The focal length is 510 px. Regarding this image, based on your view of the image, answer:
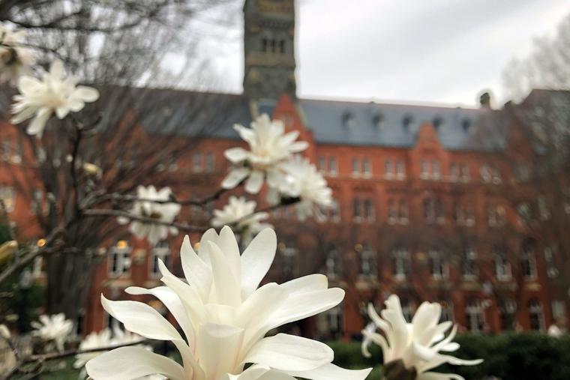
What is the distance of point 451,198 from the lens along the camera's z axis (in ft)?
89.8

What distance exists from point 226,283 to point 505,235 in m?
22.9

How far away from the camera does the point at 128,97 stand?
30.6ft

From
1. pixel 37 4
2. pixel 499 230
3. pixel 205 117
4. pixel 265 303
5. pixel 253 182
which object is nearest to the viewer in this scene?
pixel 265 303

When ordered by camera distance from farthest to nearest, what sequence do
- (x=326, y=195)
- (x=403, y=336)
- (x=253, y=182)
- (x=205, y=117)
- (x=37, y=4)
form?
(x=205, y=117)
(x=37, y=4)
(x=326, y=195)
(x=253, y=182)
(x=403, y=336)

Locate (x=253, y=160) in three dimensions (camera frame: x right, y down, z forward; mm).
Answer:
(-143, -131, 2303)

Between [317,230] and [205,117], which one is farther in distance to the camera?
[317,230]

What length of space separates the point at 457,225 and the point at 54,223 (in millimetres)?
20683

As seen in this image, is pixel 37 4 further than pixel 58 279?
No

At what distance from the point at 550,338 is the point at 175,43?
760cm

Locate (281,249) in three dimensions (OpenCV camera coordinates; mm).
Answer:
(-158, 2770, 24000)

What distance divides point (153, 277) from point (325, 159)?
14.8 metres

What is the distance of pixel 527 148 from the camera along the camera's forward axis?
58.8ft

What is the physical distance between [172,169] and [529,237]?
14777 millimetres

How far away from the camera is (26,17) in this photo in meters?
4.78

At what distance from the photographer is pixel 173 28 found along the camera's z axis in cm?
547

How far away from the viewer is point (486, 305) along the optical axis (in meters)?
34.2

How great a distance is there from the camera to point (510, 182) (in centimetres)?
1875

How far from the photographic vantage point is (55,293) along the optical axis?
8.62 m

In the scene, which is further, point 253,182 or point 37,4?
point 37,4

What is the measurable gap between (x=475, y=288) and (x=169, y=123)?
29523 mm

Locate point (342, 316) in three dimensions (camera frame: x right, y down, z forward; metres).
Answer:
(3.74, 8.27, 33.50)

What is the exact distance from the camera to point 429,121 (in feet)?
135
